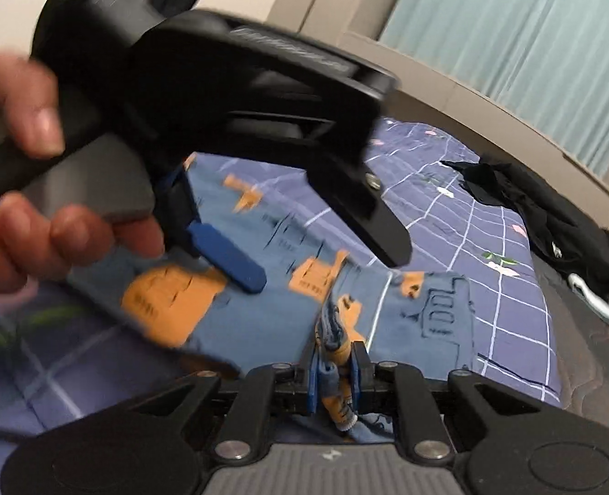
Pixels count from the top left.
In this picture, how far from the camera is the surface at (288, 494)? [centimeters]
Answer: 4.4 cm
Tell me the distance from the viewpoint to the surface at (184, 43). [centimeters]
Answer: 8.8 cm
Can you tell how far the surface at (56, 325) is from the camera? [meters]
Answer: 0.134 m
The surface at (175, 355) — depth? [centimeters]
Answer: 15.4 cm
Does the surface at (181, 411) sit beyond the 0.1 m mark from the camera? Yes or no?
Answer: No
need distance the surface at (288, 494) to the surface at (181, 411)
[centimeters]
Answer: 3.5 cm
